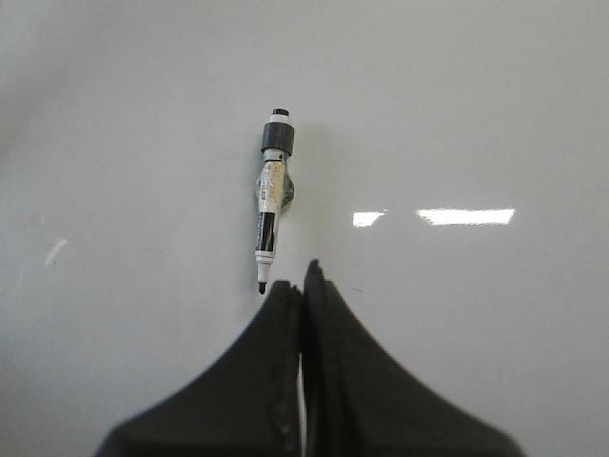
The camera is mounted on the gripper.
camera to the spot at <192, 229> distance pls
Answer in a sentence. The spot at <192, 229> sits 14.3 inches from the camera.
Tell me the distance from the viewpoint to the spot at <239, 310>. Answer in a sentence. In this image, the depth of the spot at <239, 310> is roughly 14.0 inches.
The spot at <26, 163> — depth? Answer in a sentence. From the viewpoint of this photo, the spot at <26, 163> is 14.9 inches away.
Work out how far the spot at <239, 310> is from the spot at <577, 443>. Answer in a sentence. The distance separating the spot at <239, 310> and the spot at <577, 443> is roughly 10.2 inches.
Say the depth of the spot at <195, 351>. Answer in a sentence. The scene depth at the spot at <195, 351> is 13.9 inches.
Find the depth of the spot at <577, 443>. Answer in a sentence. Measured from the camera, the spot at <577, 443> is 13.1 inches away.
